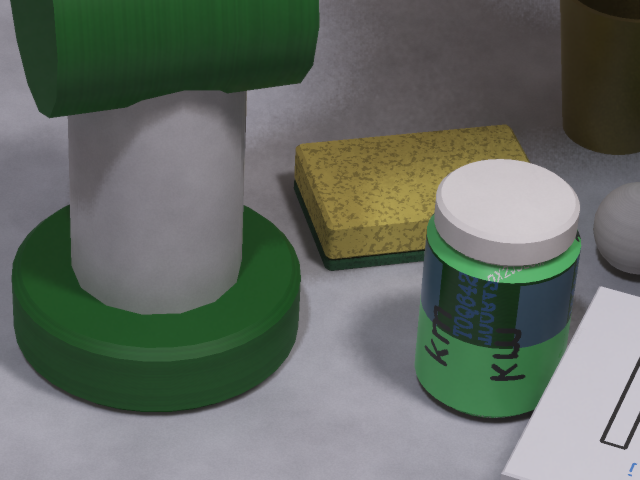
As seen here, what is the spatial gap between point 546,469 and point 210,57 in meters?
0.205

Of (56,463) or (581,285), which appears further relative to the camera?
(581,285)

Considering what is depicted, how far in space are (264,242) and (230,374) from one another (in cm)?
7.4

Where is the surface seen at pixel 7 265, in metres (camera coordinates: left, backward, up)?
(0.143, -1.013, -0.012)

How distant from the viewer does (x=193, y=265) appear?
923 mm

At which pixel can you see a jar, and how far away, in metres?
(497, 286), 0.894 metres

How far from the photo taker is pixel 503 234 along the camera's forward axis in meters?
0.885

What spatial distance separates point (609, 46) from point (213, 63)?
27.8cm

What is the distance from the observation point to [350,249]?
3.330 feet

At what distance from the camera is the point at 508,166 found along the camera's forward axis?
92.4cm

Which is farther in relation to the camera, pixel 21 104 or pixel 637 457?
pixel 21 104

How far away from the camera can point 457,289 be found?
2.962 feet

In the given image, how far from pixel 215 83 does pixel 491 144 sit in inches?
9.16

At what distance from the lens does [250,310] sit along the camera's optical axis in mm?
938

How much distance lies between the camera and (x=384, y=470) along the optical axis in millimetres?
913

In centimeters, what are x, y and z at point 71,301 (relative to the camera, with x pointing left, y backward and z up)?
(10.5, -93.7, -2.6)

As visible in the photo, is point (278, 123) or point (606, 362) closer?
point (606, 362)

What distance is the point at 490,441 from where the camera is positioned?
930 mm
